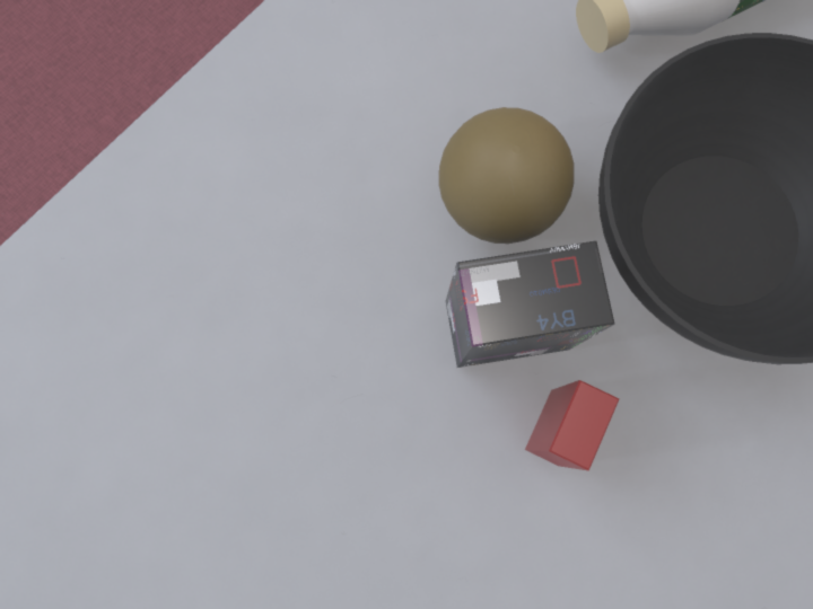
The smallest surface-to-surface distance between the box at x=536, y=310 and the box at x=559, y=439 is 2 centimeters.
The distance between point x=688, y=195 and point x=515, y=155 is 12 centimeters.
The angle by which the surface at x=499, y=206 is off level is 49°.
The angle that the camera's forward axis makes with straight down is 11°.
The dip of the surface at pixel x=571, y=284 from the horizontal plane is 0°.
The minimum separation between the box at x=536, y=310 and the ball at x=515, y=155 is 2 centimeters.
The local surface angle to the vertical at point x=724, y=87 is 29°.
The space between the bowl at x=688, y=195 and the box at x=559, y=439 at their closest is 4 centimeters.
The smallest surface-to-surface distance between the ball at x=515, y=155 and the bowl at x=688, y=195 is 1 centimeter.
